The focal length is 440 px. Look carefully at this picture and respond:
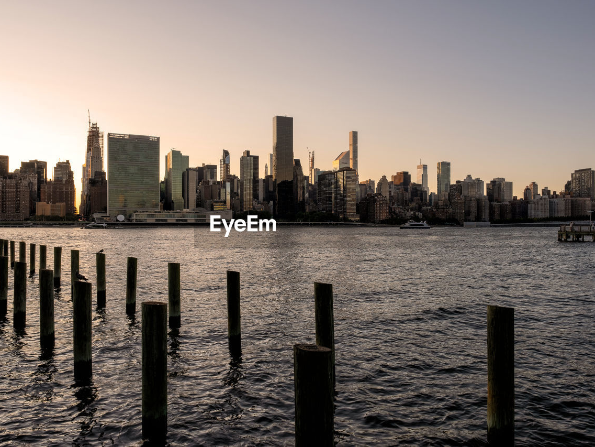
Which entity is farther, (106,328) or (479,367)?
(106,328)

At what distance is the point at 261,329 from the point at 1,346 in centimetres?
1001

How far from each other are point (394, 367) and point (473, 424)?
4.18 metres

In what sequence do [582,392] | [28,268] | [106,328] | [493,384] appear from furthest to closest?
[28,268], [106,328], [582,392], [493,384]

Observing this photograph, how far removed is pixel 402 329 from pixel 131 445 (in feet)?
43.7

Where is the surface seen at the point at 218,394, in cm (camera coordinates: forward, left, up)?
(1219, 220, -478)

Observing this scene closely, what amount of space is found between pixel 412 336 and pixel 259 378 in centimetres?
798

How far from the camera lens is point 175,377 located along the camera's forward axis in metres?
13.5

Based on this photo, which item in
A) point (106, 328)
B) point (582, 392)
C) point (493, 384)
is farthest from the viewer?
point (106, 328)

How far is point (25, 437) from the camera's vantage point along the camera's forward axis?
9863 mm

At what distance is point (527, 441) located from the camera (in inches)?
390

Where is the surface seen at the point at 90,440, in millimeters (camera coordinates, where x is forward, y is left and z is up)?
(9662, 4592, -4805)

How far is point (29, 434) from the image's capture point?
393 inches

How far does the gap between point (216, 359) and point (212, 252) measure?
2245 inches

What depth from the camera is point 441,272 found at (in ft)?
144

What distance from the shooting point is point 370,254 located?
69.4 meters

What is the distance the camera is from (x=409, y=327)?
20.1m

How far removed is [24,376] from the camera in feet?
43.8

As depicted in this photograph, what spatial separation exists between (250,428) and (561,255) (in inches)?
2713

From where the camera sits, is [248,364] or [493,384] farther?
[248,364]

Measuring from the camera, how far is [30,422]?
10533mm

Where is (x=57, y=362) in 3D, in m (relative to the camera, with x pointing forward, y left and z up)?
(14.48, 7.98, -4.63)

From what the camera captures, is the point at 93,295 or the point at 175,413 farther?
the point at 93,295
